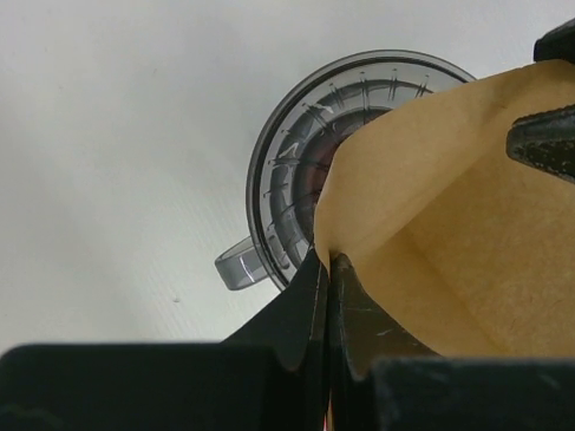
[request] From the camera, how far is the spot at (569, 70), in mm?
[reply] 114 mm.
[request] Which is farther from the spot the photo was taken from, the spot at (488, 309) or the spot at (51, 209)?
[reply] The spot at (51, 209).
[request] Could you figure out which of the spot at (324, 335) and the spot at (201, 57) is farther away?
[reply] The spot at (201, 57).
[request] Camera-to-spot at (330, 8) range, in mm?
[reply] 355 mm.
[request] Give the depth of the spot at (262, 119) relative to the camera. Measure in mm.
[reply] 364 mm.
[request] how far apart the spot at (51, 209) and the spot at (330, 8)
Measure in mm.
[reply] 265 mm.
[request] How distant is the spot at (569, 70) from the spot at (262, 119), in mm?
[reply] 269 mm.
